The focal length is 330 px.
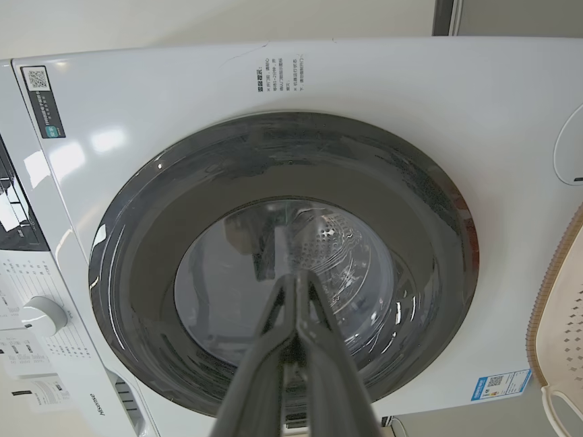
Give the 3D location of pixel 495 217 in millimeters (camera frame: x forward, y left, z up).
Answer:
(443, -274, 1)

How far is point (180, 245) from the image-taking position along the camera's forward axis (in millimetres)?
405

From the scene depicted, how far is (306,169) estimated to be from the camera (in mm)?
378

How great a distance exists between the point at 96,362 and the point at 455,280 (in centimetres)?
55.3

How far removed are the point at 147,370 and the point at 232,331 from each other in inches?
5.26

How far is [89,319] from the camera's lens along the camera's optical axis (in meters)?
0.47

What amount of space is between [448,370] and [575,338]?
192 mm

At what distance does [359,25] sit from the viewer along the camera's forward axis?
0.80 metres

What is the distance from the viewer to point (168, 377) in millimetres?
478

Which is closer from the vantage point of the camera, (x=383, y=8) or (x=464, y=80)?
(x=464, y=80)

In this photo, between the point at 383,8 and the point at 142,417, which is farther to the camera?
the point at 383,8

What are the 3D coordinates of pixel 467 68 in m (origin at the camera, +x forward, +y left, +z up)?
(0.367, -0.188, 0.161)

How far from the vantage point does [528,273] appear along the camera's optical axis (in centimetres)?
48.1

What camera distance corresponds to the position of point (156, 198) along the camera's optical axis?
14.70 inches

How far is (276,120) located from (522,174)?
1.047ft

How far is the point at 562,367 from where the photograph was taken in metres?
0.43

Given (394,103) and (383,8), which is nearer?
(394,103)

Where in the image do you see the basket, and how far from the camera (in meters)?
(577, 300), 0.413 meters
